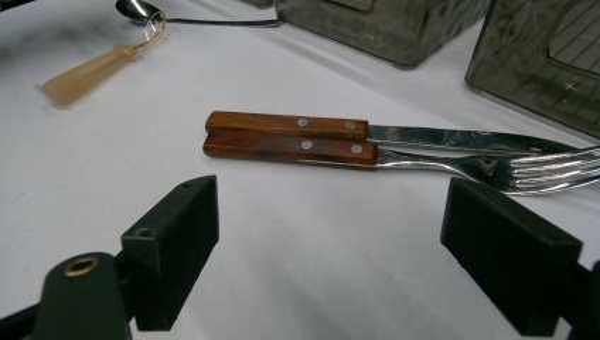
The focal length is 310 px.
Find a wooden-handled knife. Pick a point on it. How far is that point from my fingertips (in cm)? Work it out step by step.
Where the fingertips would meet: pixel (323, 188), depth: about 11.2 cm
Wooden-handled knife: pixel (338, 128), depth: about 16.9 cm
Forward = object depth - fingertip depth = 16.9 - 11.2 = 5.7 cm
Right of the fingertips: about 1.3 cm
Down from the fingertips: about -2.9 cm
Straight-line distance = sqrt(forward^2 + right^2 + down^2) = sqrt(5.7^2 + 1.3^2 + (-2.9)^2) = 6.5 cm
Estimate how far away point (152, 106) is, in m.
0.224
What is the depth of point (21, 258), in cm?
15.4
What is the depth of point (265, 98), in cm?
21.2
